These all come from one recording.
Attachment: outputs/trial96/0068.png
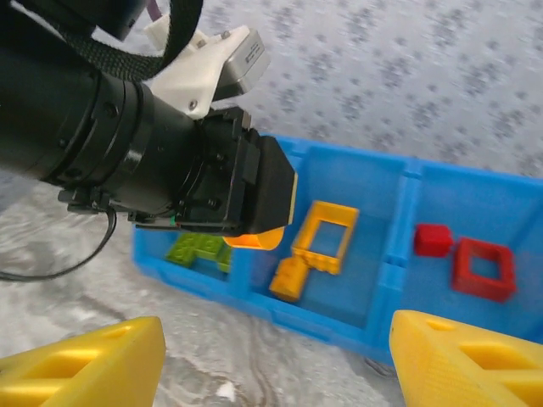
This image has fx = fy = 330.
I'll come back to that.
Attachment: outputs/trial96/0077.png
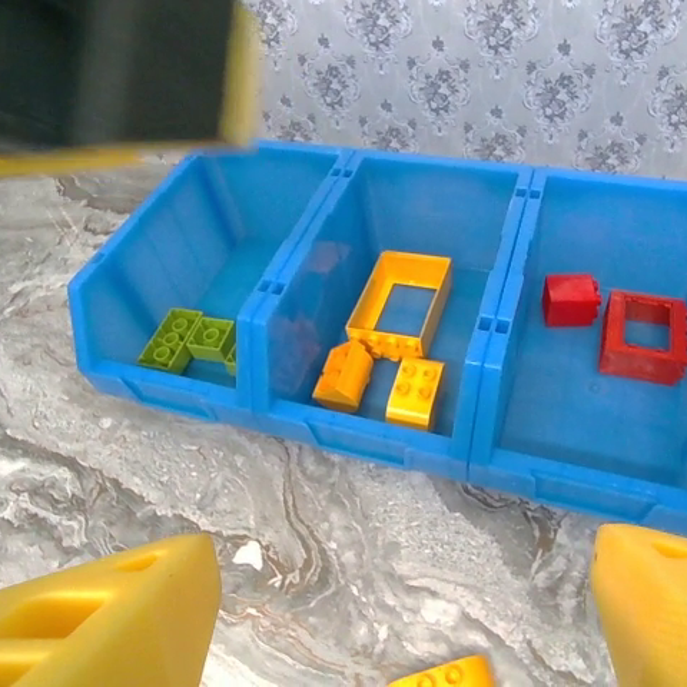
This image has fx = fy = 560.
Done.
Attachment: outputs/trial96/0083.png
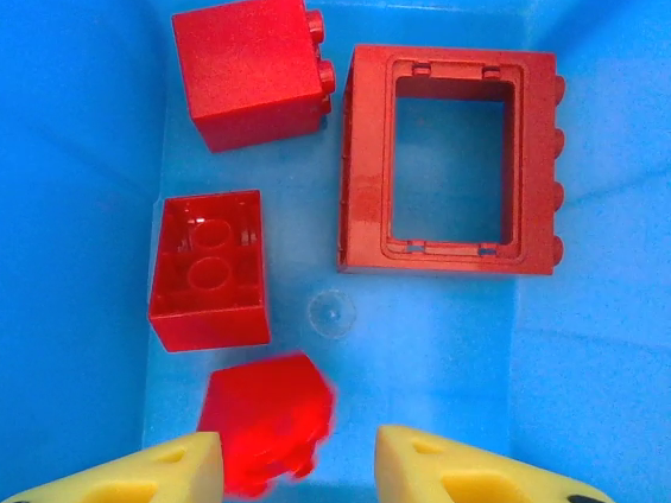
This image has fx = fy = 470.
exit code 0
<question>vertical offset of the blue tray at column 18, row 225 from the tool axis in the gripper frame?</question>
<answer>Up: 4.4 centimetres</answer>
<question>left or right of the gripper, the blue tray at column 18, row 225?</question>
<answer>Left</answer>
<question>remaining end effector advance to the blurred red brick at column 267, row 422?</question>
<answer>2.5 centimetres</answer>
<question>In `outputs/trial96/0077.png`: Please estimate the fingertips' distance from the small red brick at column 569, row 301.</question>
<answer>39.3 centimetres</answer>
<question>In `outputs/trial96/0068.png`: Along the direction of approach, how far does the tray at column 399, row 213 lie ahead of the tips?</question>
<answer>25.5 centimetres</answer>
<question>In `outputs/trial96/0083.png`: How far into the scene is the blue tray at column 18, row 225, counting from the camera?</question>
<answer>8.5 centimetres</answer>
